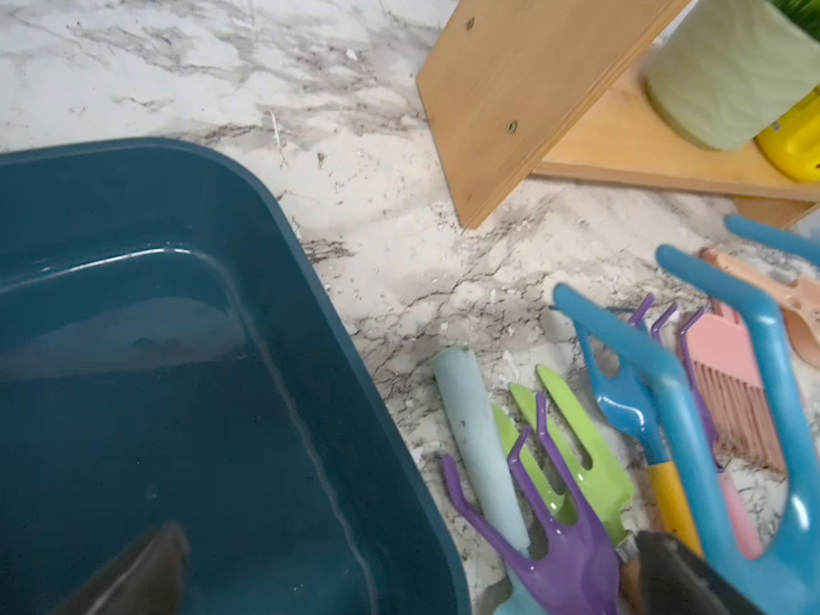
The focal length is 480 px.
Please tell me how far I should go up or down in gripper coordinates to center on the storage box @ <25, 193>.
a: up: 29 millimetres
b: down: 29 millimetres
a
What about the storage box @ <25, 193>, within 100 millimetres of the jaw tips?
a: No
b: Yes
a
